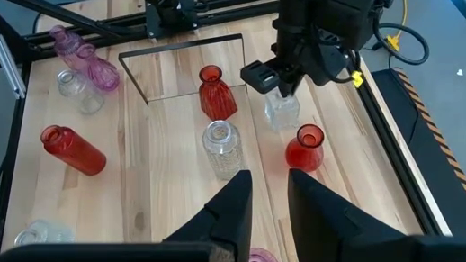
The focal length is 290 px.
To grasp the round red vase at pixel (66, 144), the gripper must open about 5.0 centimeters.
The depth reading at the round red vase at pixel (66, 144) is 47.4 centimeters.
